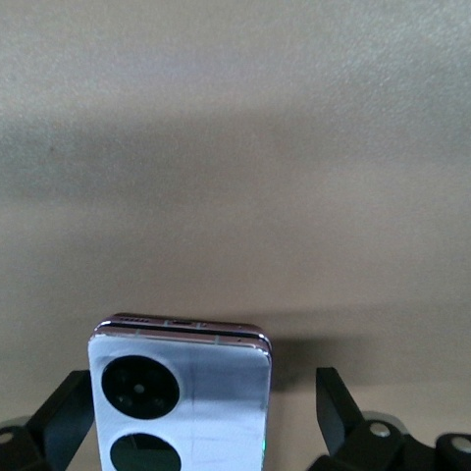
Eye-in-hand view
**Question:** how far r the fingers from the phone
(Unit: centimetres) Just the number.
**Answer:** 1.8

